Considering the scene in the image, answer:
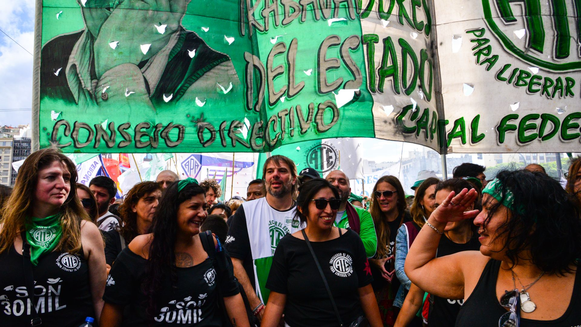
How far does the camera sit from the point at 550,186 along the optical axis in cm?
158

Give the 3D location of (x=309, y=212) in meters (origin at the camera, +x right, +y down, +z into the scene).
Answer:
(0.13, 0.32, 2.82)

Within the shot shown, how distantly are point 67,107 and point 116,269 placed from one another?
382 centimetres

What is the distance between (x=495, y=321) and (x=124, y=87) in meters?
5.23

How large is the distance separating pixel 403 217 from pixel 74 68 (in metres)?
4.43

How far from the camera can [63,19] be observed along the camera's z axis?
17.9 ft

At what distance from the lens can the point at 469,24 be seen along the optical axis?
6285mm

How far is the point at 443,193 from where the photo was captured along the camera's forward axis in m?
2.80

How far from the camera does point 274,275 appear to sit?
8.78ft

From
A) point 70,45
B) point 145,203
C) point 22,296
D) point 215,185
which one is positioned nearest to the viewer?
point 22,296

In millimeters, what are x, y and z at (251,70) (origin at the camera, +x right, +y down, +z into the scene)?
(-571, -1346, 6137)

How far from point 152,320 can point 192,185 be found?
0.77 meters

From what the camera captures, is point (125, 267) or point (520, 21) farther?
point (520, 21)

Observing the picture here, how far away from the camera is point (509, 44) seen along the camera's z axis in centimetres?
611

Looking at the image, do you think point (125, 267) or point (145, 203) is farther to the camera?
point (145, 203)

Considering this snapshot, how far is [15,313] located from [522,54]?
6581 millimetres

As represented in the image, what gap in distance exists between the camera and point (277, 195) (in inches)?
133

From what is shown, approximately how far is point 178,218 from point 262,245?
94cm

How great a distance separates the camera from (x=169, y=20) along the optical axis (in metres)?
5.88

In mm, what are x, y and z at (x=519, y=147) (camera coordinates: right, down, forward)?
(3210, -227, 5957)

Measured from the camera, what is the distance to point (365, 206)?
945cm

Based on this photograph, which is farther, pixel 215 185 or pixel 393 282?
pixel 215 185

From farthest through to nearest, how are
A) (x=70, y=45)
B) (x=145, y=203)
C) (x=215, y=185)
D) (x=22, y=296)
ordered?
(x=215, y=185), (x=70, y=45), (x=145, y=203), (x=22, y=296)
